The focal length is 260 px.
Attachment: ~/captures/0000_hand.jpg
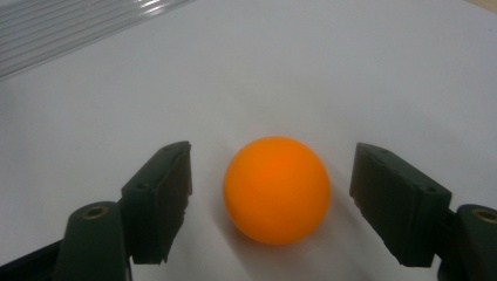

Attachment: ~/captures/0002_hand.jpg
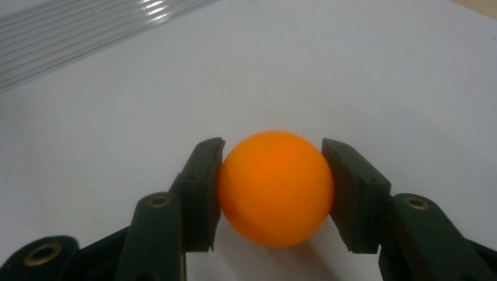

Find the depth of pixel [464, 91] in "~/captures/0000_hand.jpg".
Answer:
roughly 6.0 inches
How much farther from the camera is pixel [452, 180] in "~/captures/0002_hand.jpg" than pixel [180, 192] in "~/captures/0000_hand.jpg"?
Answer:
1.7 inches
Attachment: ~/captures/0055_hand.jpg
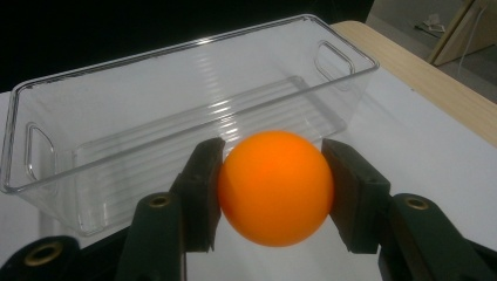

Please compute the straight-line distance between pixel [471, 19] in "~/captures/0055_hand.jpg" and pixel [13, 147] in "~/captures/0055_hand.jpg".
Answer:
roughly 69.6 inches
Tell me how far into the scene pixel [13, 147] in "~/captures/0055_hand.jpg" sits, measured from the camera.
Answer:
roughly 6.0 inches
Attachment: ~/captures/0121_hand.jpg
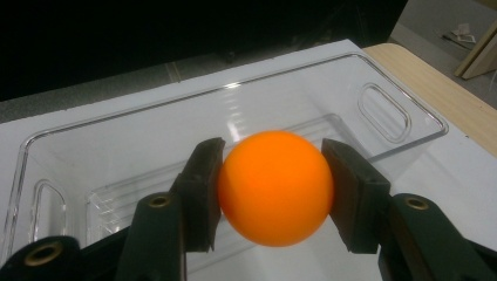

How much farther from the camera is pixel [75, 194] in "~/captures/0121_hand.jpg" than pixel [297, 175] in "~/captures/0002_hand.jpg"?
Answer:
4.9 inches
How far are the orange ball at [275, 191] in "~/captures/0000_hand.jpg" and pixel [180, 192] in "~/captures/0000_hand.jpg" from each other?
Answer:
roughly 1.3 inches
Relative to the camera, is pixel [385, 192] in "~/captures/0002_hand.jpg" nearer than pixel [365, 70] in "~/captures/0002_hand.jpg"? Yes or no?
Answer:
yes
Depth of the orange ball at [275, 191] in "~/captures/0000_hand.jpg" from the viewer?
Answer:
roughly 3.5 inches
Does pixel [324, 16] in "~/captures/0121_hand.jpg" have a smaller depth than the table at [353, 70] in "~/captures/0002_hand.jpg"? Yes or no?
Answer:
no
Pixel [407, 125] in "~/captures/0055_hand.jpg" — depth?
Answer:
roughly 10.1 inches
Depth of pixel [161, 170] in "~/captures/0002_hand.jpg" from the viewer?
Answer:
roughly 5.4 inches
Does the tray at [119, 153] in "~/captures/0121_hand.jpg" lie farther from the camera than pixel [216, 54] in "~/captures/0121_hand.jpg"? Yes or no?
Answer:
no
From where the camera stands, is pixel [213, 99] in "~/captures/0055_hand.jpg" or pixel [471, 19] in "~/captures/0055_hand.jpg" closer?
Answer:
pixel [213, 99] in "~/captures/0055_hand.jpg"
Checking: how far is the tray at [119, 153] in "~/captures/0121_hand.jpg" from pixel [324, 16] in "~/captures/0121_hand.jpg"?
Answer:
roughly 52.3 inches
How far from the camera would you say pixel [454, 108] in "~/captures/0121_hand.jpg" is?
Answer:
roughly 12.1 inches
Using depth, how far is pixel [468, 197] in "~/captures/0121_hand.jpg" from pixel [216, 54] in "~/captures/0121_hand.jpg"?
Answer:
roughly 54.0 inches
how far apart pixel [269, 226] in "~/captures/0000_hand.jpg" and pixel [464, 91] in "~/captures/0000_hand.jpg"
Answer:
roughly 5.9 inches
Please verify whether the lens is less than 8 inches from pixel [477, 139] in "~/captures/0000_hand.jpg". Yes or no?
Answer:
yes
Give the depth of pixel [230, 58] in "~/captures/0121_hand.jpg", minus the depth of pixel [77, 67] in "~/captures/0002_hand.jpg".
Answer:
47.2 inches
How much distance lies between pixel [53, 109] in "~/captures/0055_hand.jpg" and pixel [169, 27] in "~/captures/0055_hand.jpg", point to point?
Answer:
roughly 37.8 inches
